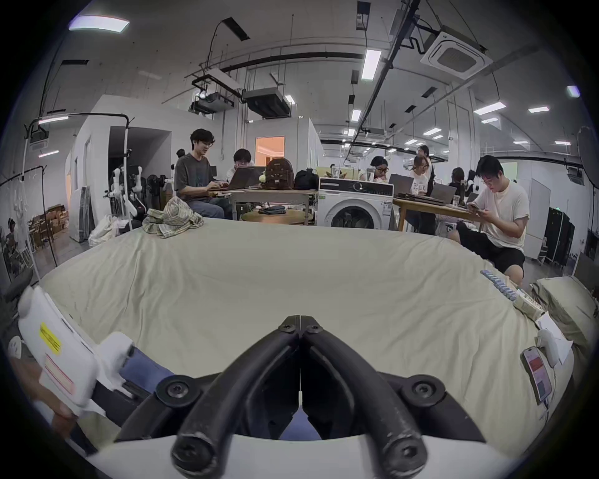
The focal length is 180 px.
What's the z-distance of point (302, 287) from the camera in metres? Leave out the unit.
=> 0.42
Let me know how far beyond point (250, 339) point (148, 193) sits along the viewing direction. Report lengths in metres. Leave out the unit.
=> 3.13
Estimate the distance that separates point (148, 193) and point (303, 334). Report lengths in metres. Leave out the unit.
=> 5.26
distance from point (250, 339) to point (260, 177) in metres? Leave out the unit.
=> 1.29
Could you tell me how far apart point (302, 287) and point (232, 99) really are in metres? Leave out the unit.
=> 6.69
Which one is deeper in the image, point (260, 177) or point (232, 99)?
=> point (232, 99)
